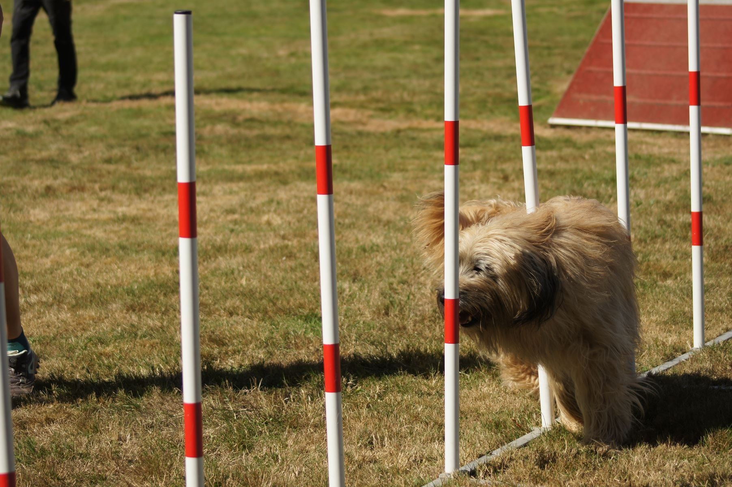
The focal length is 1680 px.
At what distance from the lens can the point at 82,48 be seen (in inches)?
1624

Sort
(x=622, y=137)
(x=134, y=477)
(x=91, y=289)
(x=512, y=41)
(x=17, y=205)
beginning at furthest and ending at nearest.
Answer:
1. (x=512, y=41)
2. (x=17, y=205)
3. (x=91, y=289)
4. (x=622, y=137)
5. (x=134, y=477)

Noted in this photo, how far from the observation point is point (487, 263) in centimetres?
636

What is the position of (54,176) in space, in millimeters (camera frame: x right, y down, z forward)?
(-3437, -740, 18500)

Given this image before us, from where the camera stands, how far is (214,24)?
163ft

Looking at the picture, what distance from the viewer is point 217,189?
1761 cm

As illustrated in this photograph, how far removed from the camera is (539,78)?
32250mm

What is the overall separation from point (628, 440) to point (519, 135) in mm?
15310

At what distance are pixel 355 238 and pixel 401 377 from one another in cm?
515

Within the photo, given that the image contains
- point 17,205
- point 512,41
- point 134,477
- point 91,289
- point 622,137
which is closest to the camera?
point 134,477

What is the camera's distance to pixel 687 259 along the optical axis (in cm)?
1226

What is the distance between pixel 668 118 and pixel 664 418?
14241 millimetres

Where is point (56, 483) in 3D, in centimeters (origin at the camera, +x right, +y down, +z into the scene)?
(-123, 96, 669)

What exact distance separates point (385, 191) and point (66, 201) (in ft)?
10.5

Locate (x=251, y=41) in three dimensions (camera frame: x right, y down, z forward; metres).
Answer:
(-2.98, -5.26, 43.75)

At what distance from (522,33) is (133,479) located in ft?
8.02

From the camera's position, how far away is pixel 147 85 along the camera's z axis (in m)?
31.2

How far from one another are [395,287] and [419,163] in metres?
8.13

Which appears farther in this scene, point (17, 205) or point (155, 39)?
point (155, 39)

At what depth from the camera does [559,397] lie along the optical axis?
7.54m

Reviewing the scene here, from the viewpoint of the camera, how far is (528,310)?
6.39m

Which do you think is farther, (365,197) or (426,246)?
(365,197)

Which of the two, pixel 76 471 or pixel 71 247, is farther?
pixel 71 247
